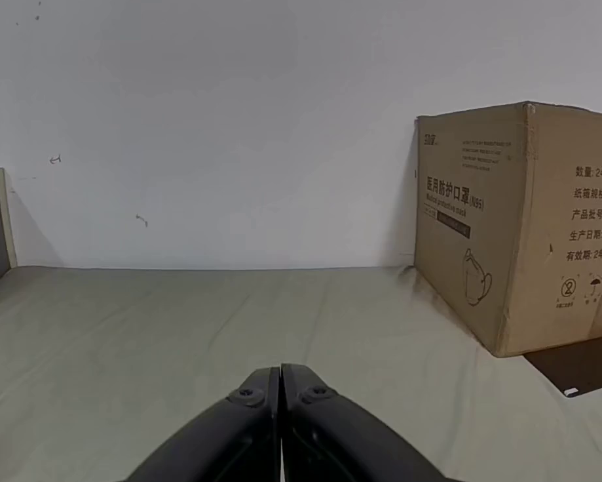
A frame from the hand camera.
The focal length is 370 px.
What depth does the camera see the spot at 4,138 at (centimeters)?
~106.5 cm
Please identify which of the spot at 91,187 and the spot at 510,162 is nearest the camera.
the spot at 510,162
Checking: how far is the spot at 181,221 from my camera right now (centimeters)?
~117.9 cm
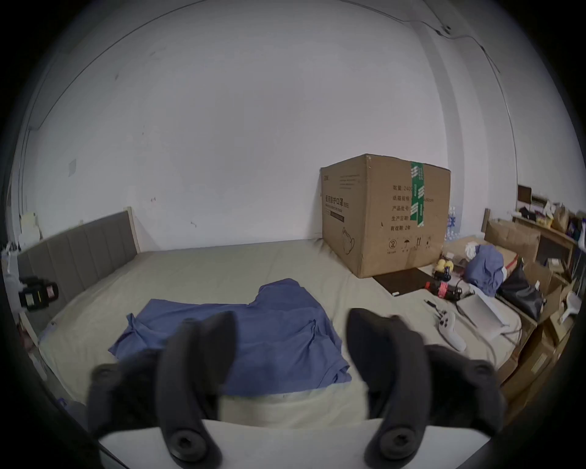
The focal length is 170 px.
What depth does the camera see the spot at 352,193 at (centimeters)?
~69.0 cm
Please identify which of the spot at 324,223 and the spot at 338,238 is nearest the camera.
the spot at 338,238
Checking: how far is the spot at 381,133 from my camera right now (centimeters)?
~107.0 cm
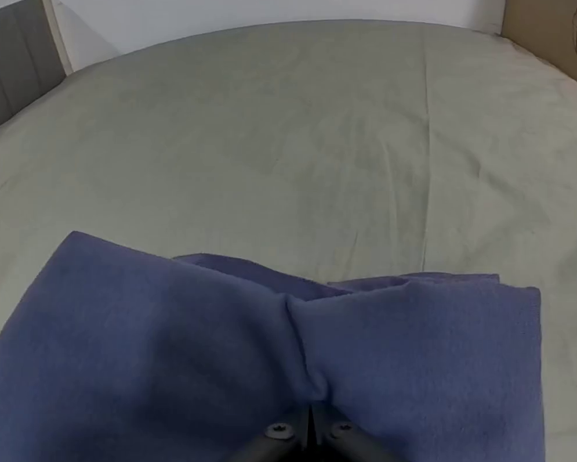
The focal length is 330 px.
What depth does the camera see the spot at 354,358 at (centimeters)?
~9.7 cm
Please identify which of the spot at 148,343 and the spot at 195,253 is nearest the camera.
the spot at 148,343
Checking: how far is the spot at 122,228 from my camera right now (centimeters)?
~20.9 cm
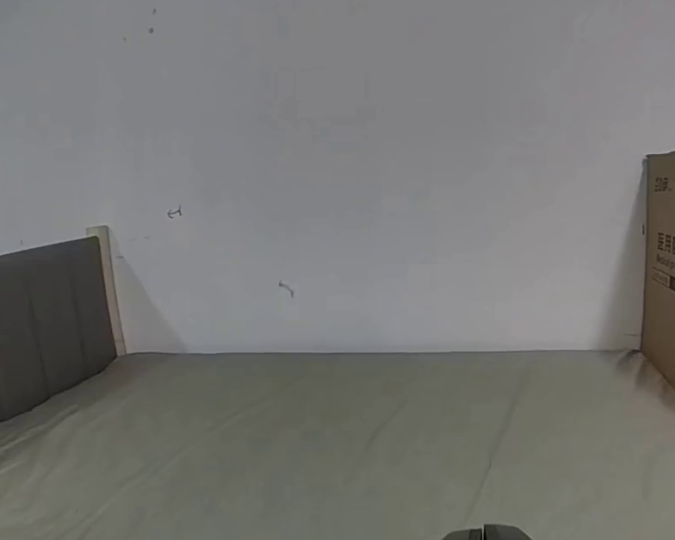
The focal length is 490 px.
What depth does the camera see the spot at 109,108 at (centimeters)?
~139.1 cm
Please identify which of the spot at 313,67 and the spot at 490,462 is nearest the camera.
the spot at 490,462
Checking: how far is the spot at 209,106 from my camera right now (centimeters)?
~129.4 cm
